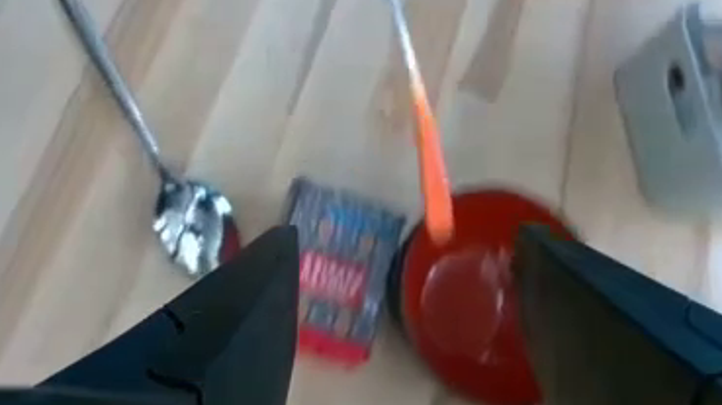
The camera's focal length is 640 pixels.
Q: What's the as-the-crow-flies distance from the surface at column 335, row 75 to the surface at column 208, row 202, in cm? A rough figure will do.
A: 12
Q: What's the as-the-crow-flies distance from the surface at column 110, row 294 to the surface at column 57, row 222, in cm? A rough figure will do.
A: 5
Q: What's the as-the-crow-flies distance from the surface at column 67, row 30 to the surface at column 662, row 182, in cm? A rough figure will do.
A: 39
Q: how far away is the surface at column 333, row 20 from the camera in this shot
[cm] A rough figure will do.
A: 42
